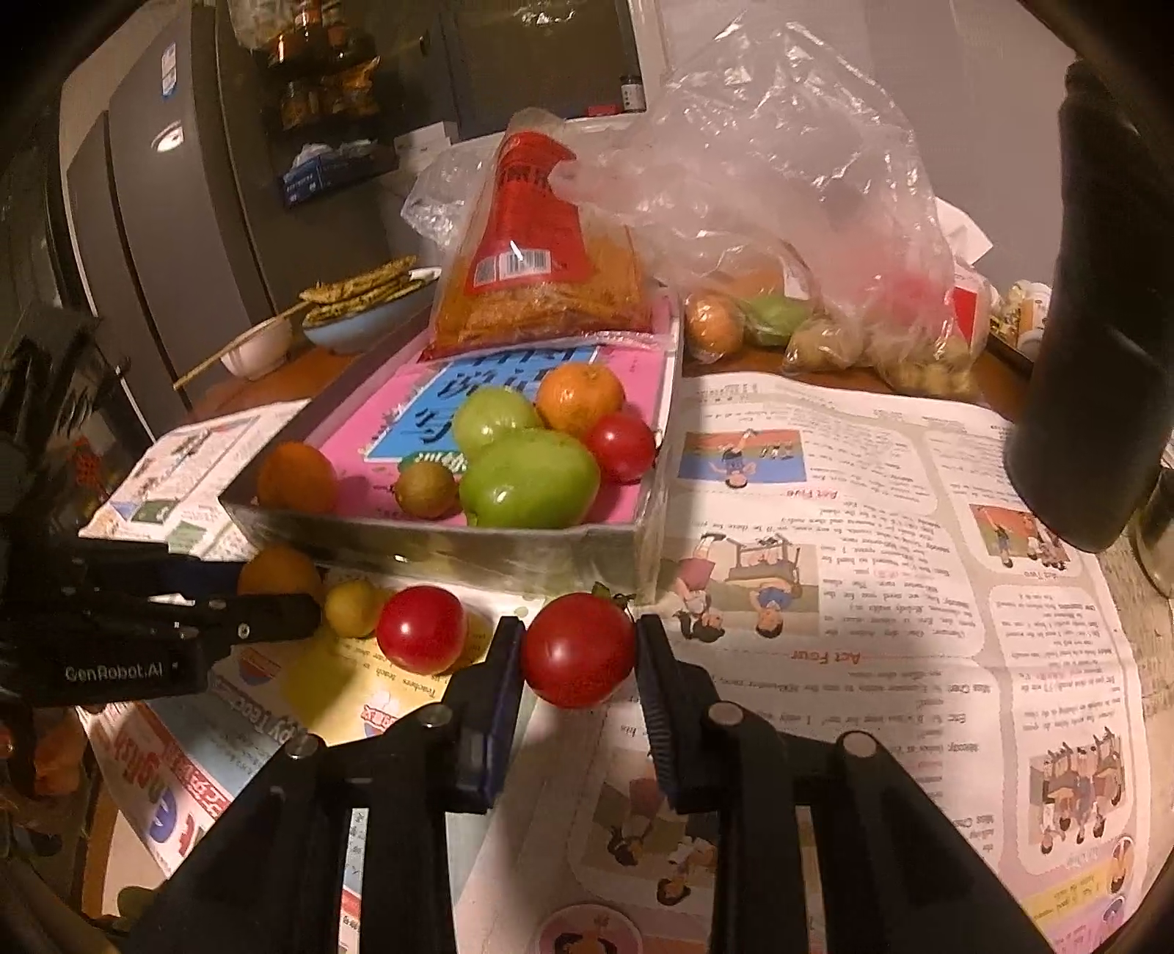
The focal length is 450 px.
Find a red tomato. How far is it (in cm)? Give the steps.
Location: (580, 643)
Edge pixels: (536, 693), (618, 608)
Size in pixels = √((618 − 536)² + (693 − 608)²) = 118 px
True size ≈ 3.0 cm
Depth = focal length × true size / size in pixels = 450 × 3.0 / 118 = 11.4 cm
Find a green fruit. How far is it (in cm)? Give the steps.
Location: (532, 478)
Edge pixels: (462, 479), (599, 479)
Size in pixels = 599 − 462 = 137 px
True size ≈ 4.9 cm
Depth = focal length × true size / size in pixels = 450 × 4.9 / 137 = 16.1 cm
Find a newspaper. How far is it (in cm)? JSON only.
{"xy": [858, 571], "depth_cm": 15.1}
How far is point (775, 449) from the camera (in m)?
0.209
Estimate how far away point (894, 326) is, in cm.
21.6
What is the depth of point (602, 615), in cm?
11.1
